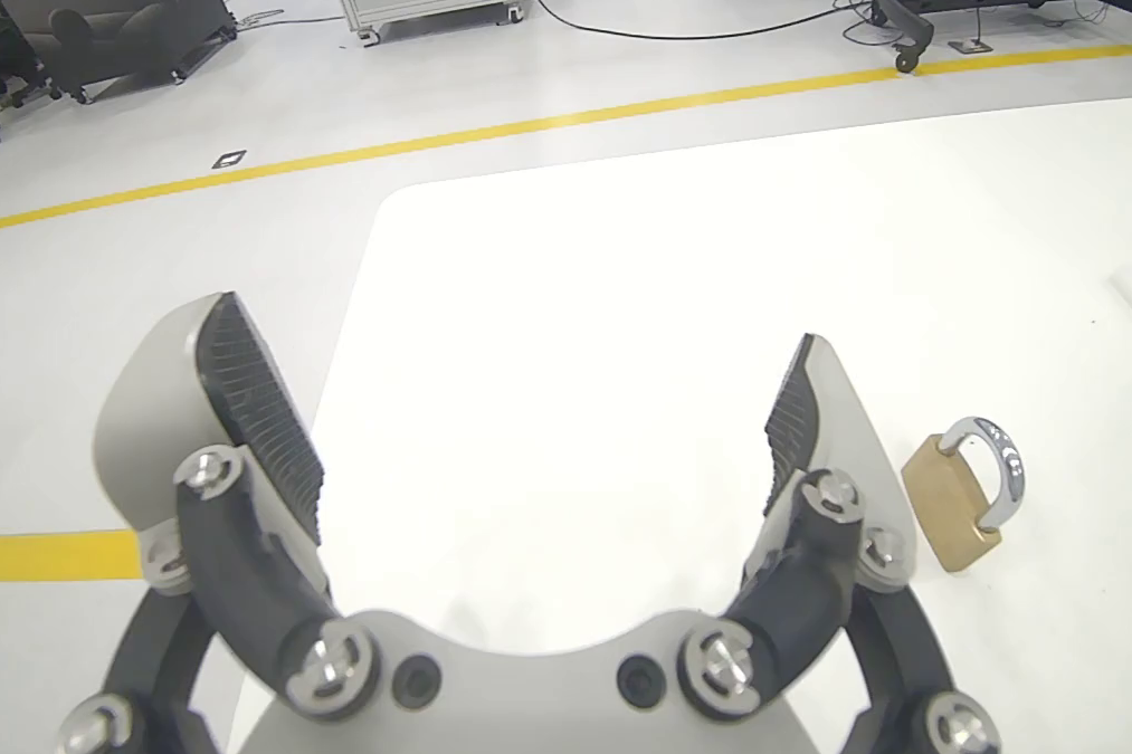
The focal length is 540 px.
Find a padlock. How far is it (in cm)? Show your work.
Position in the image: (954, 504)
Edges: (939, 433), (997, 543)
Apparent size = √((997 - 939)² + (543 - 433)²) = 124 px
Real size ≈ 4.3 cm
Depth = focal length · real size / apparent size = 540 · 4.3 / 124 = 18.7 cm
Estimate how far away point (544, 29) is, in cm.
273.7
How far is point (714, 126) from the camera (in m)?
1.828
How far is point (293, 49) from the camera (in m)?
3.152
